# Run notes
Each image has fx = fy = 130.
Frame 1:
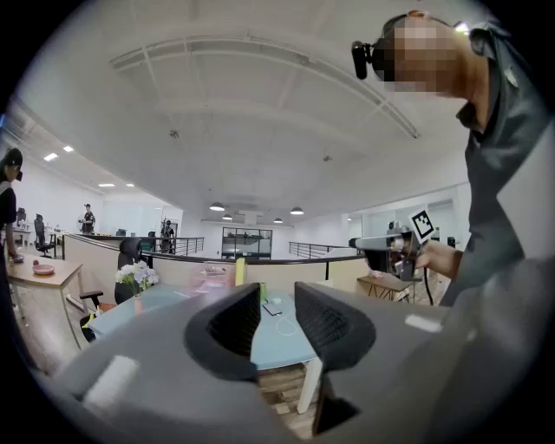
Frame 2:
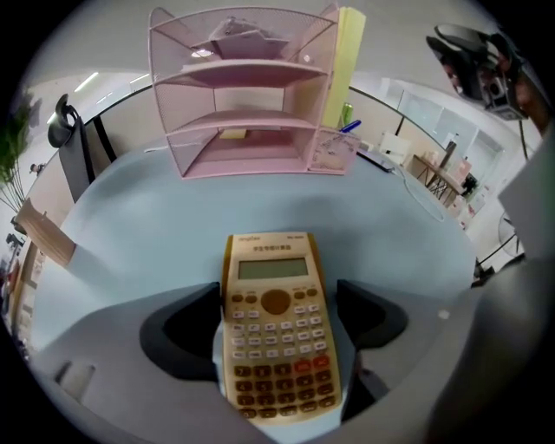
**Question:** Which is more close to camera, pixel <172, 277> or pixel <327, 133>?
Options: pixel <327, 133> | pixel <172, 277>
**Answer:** pixel <172, 277>

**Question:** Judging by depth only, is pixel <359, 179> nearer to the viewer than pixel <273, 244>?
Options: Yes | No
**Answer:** No

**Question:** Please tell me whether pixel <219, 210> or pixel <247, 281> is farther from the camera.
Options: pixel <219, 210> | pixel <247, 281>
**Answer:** pixel <219, 210>

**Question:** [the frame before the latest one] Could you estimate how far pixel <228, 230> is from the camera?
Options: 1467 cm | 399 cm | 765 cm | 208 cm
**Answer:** 765 cm

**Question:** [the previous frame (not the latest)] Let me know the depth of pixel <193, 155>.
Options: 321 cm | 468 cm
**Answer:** 321 cm

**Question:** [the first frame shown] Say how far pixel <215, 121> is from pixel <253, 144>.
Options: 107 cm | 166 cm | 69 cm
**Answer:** 107 cm

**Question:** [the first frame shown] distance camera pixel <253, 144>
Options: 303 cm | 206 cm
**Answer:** 303 cm

